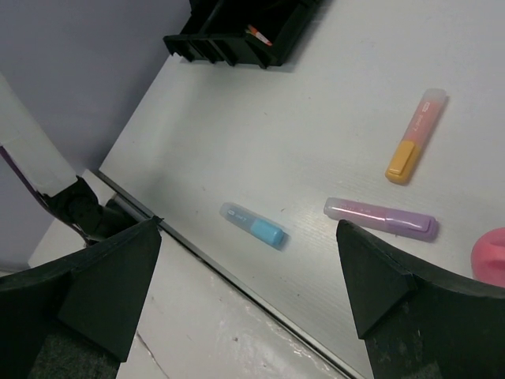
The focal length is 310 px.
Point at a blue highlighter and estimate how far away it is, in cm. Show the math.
Pixel: (258, 227)
Edges: (247, 232), (257, 215)
Span in the image = √((257 − 247)² + (232 − 215)²) = 20 px
Real span ≈ 2.7 cm
Depth = focal length × real span / span in the image = 310 × 2.7 / 20 = 41.9 cm
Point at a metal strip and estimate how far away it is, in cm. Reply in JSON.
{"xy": [129, 203], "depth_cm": 62.1}
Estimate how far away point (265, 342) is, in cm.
35.0
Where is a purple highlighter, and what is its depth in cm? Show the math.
Pixel: (407, 224)
Edges: (325, 207), (437, 230)
Span in the image = √((437 − 325)² + (230 − 207)²) = 114 px
Real span ≈ 12.0 cm
Depth = focal length × real span / span in the image = 310 × 12.0 / 114 = 32.6 cm
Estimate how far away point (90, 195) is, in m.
0.502
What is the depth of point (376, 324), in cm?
9.9
